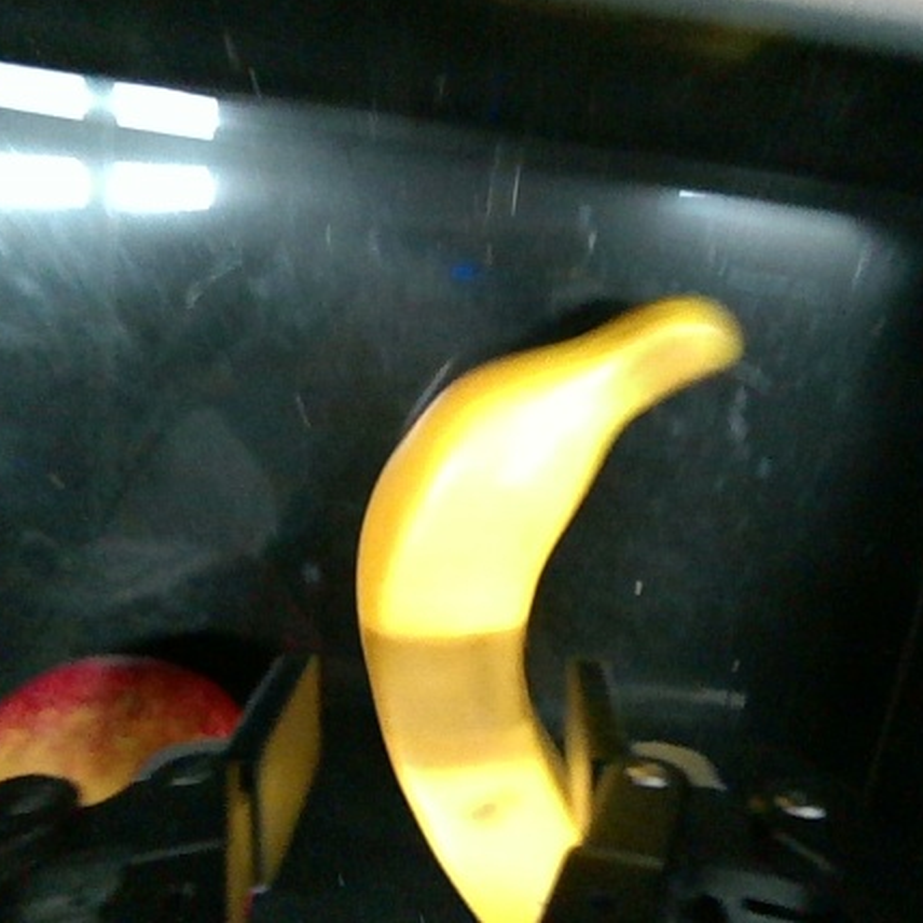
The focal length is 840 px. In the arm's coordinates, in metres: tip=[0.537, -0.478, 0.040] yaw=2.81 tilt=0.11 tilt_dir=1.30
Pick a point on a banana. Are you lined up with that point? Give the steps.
Banana: at (484, 620)
Spot straight below the gripper: (441, 711)
Offset right in the picture ≈ 0.009 m
Offset up in the picture ≈ 0.017 m
Picture right, in the arm's axes = (cos(yaw), sin(yaw)) = (cos(2.81), sin(2.81)) = (-0.946, 0.326)
Picture up, in the arm's axes = (-sin(yaw), cos(yaw)) = (-0.326, -0.946)
Move = offset right · picture right + offset up · picture up = 0.009 · (-0.946, 0.326) + 0.017 · (-0.326, -0.946) = (-0.014, -0.013) m
Target = tip + move = (0.537, -0.478) + (-0.014, -0.013) = (0.523, -0.491) m
Distance to move = √((-0.014)² + (-0.013)²) = 0.019 m
Lined up (within 0.02 m)? 0.019 < 0.02, so yes
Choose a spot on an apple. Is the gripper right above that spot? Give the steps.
Apple: at (63, 740)
Spot straight below the gripper: (441, 711)
Offset right in the picture ≈ -0.075 m
Offset up in the picture ≈ -0.001 m
Picture right, in the arm's axes = (cos(yaw), sin(yaw)) = (cos(2.81), sin(2.81)) = (-0.946, 0.326)
Picture up, in the arm's axes = (-sin(yaw), cos(yaw)) = (-0.326, -0.946)
Move = offset right · picture right + offset up · picture up = -0.075 · (-0.946, 0.326) + (-0.001) · (-0.326, -0.946) = (0.071, -0.024) m
Target = tip + move = (0.537, -0.478) + (0.071, -0.024) = (0.608, -0.502) m
Distance to move = √(0.071² + (-0.024)²) = 0.075 m
Lined up (within 0.02 m)? 0.075 ≥ 0.02, so no
